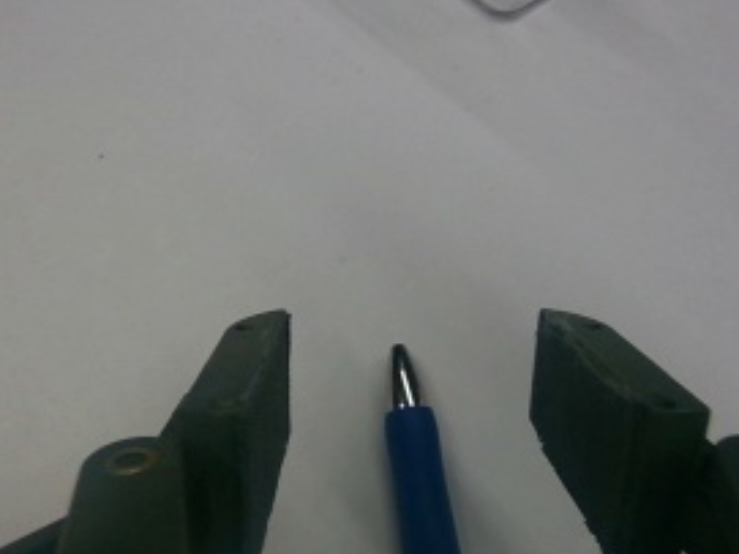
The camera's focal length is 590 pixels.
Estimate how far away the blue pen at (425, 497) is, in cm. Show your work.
True size ≈ 1.0 cm
Edges: (396, 502), (445, 494)
Apparent size = √((445 − 396)² + (502 − 494)²) = 50 px
Depth = focal length × true size ÷ apparent size = 590 × 1.0 ÷ 50 = 11.8 cm
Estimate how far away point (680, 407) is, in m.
0.07
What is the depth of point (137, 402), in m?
0.14
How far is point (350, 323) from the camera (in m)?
0.14
